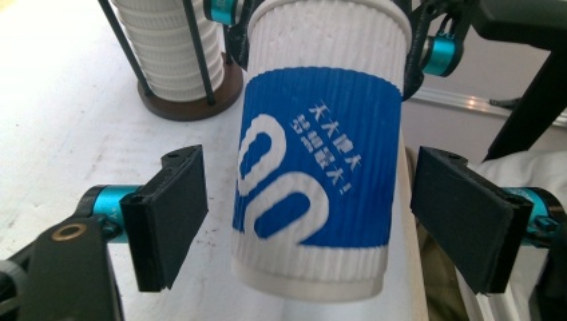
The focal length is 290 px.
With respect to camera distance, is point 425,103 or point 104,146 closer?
point 104,146

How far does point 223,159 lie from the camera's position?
0.848ft

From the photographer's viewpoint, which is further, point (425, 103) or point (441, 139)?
point (425, 103)

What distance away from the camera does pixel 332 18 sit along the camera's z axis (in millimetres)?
73

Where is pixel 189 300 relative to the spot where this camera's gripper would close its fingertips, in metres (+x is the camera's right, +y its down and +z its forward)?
(-0.072, 0.086, 0.078)

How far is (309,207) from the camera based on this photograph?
0.235 feet

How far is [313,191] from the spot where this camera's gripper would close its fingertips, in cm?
4.2

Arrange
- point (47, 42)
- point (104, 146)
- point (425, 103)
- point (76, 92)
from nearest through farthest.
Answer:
point (104, 146) → point (76, 92) → point (47, 42) → point (425, 103)

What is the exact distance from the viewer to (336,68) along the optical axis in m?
0.07

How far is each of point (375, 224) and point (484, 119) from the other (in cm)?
131.5

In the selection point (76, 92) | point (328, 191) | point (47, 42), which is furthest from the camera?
point (47, 42)

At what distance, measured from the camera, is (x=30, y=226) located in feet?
0.71

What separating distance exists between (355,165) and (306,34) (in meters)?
0.04

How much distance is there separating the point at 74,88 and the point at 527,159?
505 millimetres

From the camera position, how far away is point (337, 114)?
72 mm

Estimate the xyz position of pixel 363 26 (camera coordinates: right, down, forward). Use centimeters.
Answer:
(2.0, -3.4, 7.4)

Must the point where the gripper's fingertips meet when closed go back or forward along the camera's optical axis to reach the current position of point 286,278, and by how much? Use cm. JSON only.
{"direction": "back", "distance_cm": 2.8}

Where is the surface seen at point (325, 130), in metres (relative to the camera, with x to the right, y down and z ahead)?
(0.010, -0.007, 0.071)

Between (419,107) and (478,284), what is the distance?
47.53 inches

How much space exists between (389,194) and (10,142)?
1.091ft

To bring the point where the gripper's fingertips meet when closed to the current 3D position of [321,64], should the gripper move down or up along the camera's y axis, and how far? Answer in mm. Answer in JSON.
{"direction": "up", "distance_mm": 31}

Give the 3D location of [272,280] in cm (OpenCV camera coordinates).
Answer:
(-0.3, 3.6, 8.7)

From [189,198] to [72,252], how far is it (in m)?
0.04

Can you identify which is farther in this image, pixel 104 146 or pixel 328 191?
pixel 104 146

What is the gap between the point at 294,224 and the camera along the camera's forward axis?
0.07 m

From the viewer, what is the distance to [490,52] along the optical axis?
1387mm

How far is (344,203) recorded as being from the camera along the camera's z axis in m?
0.07
